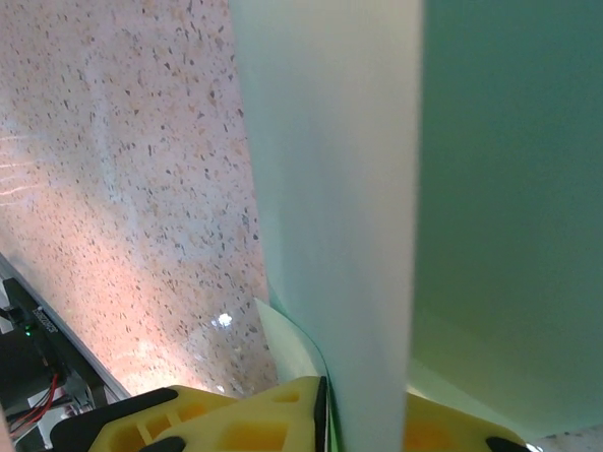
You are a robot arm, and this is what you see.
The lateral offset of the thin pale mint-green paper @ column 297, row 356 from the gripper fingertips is 1 centimetre left.
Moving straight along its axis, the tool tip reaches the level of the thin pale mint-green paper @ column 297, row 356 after 3 centimetres.
